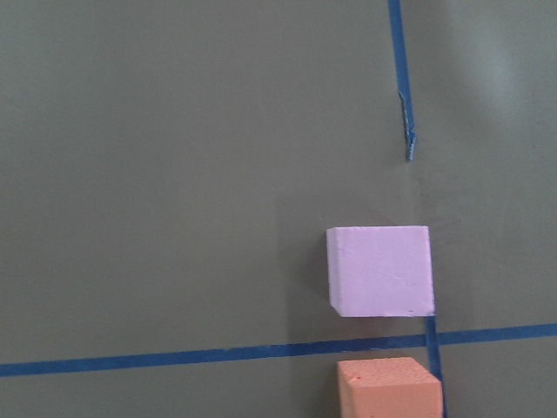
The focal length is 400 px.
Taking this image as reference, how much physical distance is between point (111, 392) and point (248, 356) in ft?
0.365

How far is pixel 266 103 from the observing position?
1.113 feet

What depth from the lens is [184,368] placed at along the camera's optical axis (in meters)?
0.320

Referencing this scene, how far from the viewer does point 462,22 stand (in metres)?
0.346

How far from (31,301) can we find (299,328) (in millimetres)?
216

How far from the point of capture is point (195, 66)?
0.341 meters

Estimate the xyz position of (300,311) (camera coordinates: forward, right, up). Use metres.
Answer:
(0.325, 0.018, -0.081)

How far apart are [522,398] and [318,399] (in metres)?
0.162

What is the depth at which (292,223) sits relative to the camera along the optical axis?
0.332 meters

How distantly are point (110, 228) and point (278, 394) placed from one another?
189 millimetres

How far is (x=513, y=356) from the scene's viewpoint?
322 mm

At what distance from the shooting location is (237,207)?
13.07 inches

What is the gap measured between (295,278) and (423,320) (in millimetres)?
108

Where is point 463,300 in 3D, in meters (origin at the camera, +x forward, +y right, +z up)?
(0.327, 0.150, -0.072)

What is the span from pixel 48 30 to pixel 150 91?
0.340 feet

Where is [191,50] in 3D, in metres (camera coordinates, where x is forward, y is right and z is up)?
(0.342, -0.073, 0.136)

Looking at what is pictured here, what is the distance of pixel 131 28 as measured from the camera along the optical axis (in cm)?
34.3

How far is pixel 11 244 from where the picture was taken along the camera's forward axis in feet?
1.073
